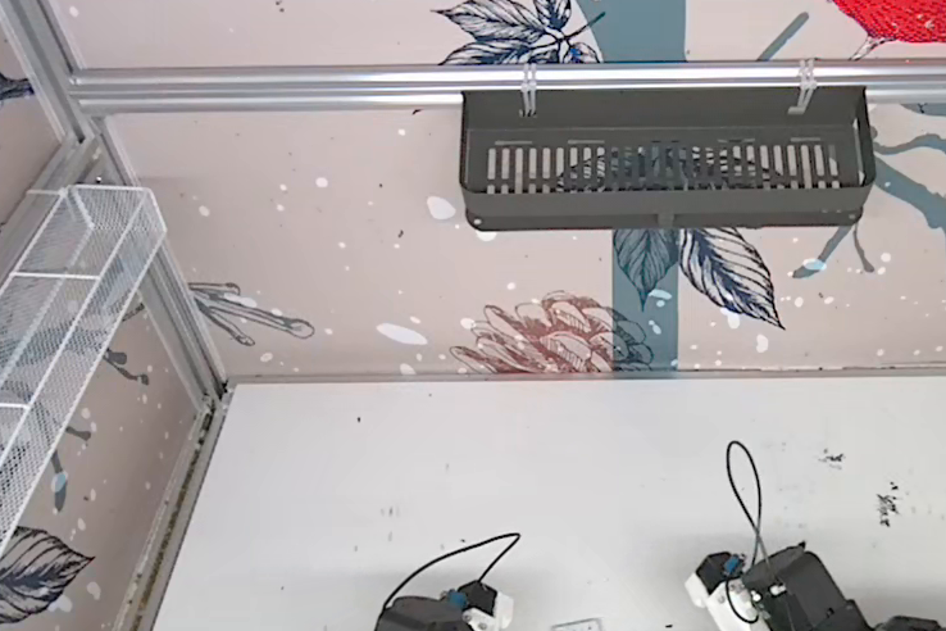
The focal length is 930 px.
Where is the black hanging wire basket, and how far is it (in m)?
(531, 167), 0.970 m
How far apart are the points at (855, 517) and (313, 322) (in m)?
0.744
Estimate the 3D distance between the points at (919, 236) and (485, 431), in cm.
59.9
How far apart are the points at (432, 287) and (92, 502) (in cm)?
47.0
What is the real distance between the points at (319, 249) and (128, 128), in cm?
23.6
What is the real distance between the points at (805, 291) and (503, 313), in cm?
39.7
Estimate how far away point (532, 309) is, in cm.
122.6
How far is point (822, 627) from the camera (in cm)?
72.3
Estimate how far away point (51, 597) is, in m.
0.962
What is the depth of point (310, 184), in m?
1.093
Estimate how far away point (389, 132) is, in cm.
104.3
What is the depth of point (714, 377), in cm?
129.2
